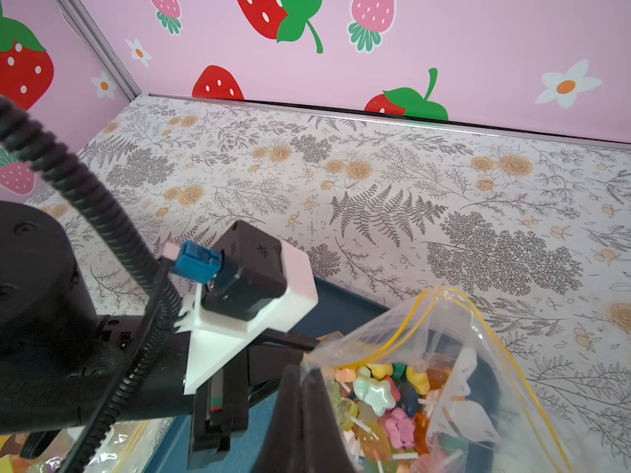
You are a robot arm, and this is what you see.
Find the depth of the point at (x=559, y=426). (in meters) 0.242
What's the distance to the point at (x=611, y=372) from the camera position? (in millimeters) 258
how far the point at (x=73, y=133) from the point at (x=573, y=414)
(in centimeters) 97.4
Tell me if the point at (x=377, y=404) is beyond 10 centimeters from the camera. Yes
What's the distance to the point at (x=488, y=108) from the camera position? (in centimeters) 44.2
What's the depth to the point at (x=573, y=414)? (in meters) 0.246
